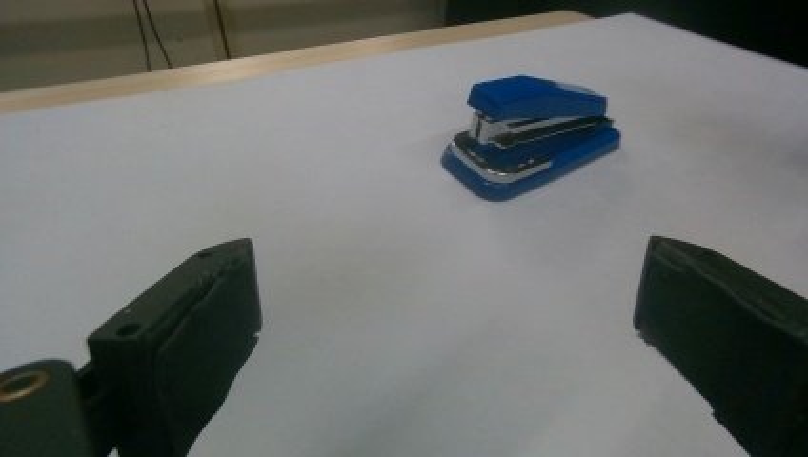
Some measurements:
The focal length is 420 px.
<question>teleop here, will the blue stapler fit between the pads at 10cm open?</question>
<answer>Yes</answer>
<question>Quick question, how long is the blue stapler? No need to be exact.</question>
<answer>12cm</answer>
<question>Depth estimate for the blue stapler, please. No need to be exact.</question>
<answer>26cm</answer>
